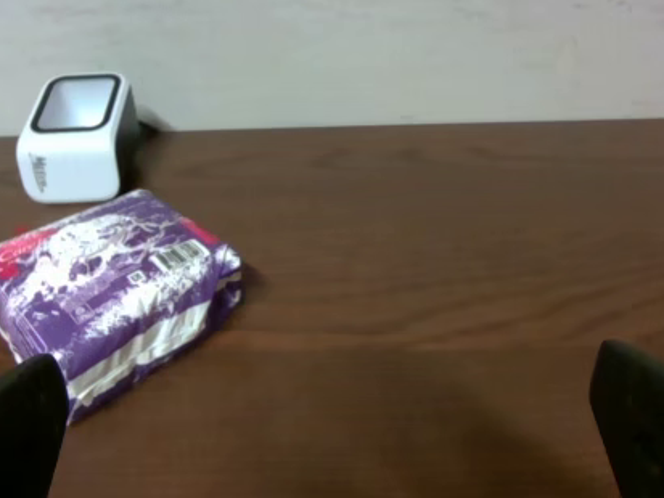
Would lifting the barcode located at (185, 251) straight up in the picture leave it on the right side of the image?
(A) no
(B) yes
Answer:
A
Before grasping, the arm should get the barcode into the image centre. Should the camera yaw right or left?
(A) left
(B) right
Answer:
A
